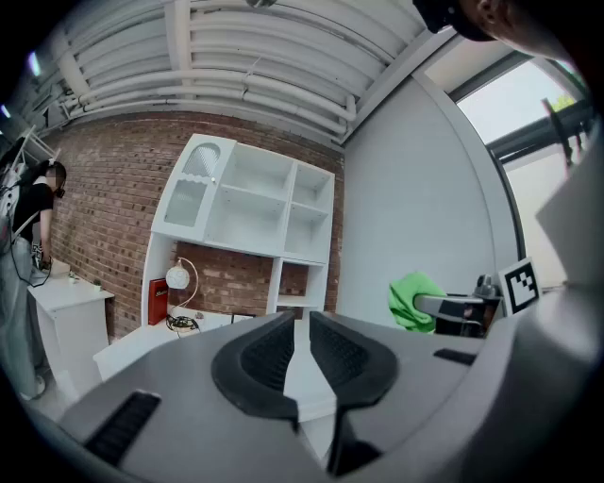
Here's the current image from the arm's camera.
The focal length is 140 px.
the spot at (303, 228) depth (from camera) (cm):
111.2
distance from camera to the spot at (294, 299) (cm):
91.2
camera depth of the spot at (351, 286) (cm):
107.1
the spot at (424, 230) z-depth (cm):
63.9
